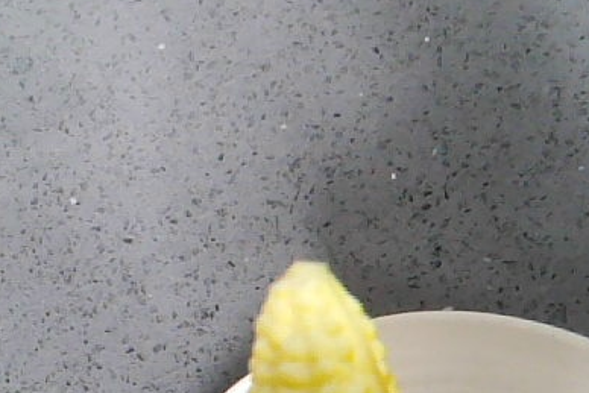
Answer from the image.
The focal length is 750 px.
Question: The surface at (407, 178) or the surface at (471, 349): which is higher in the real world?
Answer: The surface at (471, 349) is higher.

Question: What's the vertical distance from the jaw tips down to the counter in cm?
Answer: I'd estimate 10.9 centimetres.

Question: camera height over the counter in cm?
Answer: It's 22.9 centimetres up.

